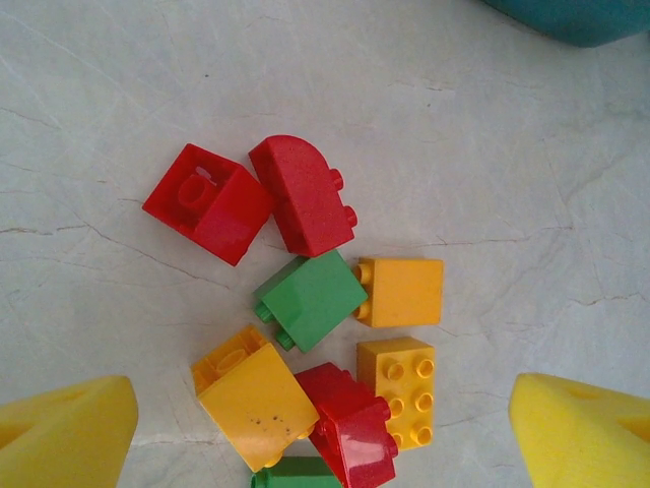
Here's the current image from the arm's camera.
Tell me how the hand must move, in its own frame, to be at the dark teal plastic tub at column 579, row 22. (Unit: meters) You'd move 0.132 m to the right, 0.086 m up and 0.162 m forward.
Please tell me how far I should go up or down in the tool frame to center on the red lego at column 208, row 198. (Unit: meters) The up/down move of the end effector in its own frame that lines it up with the red lego at column 208, row 198 is 0.024 m up.
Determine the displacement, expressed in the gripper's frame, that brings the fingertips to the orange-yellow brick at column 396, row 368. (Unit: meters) Using the gripper's own axes, the move from the fingertips to the orange-yellow brick at column 396, row 368 is 0.034 m to the right, 0.056 m down and 0.068 m forward.
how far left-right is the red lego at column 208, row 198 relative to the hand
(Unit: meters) 0.041 m to the left, approximately.
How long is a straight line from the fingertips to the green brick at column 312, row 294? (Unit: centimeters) My estimate: 7.6 cm.
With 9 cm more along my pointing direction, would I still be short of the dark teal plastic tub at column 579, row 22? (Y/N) Y
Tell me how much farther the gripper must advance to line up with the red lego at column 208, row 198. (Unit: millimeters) 70 mm along the approach axis.
